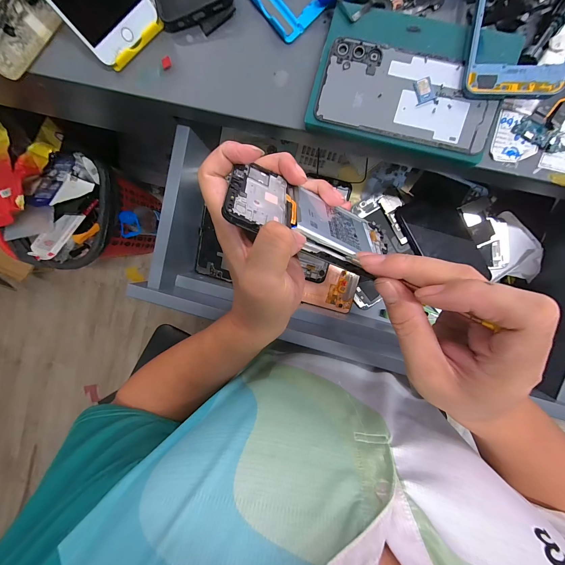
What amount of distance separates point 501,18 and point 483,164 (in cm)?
12.8

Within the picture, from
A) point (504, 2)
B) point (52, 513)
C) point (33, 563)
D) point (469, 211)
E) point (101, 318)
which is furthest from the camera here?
point (101, 318)

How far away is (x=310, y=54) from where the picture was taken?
0.263 meters

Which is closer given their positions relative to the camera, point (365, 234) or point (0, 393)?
point (365, 234)

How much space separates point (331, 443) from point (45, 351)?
1.409 meters

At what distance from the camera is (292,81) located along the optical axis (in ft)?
0.885

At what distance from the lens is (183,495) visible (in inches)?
6.42

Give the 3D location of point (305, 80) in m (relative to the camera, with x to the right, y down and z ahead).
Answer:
(0.023, -0.202, 0.267)

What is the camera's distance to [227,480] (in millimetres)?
171

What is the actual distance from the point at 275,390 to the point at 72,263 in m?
0.731

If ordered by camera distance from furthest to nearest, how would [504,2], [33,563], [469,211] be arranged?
[469,211], [504,2], [33,563]

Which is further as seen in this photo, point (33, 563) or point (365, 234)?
point (365, 234)

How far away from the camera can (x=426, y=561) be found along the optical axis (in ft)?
0.493

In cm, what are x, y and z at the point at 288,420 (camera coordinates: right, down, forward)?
(0.5, 11.4, 22.1)

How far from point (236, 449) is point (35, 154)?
0.845 meters

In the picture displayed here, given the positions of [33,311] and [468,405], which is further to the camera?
[33,311]

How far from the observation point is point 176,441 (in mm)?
209

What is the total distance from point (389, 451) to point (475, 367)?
100mm

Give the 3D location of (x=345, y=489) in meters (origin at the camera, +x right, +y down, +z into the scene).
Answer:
(0.042, 0.138, 0.178)

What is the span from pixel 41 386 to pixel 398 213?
1541 mm

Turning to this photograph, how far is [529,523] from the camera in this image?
188 mm

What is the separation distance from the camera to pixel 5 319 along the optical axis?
3.754ft

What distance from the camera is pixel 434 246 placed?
0.387 m
